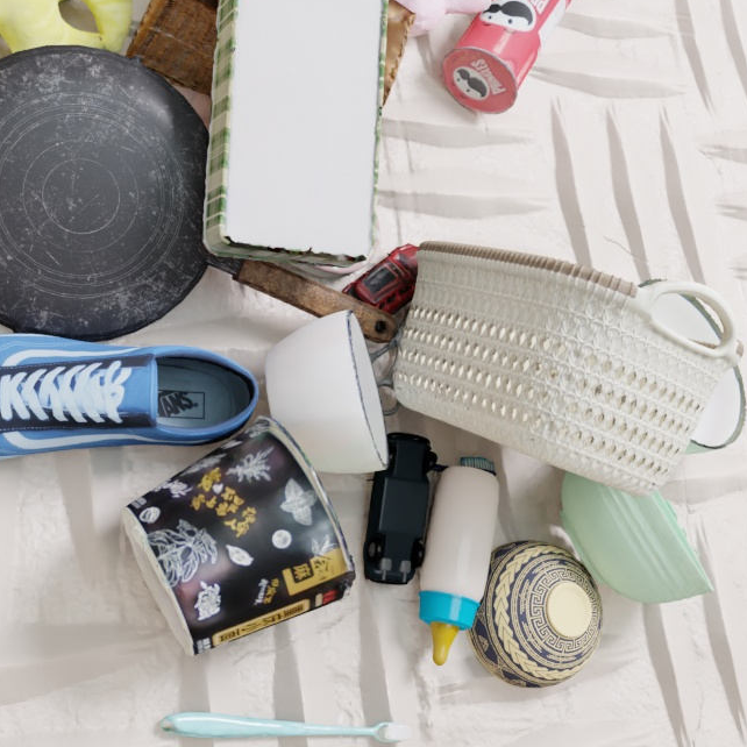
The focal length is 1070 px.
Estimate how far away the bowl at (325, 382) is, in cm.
74.8
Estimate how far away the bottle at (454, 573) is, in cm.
80.1
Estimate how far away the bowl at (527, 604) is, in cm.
82.0
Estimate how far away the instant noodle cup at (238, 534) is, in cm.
69.4
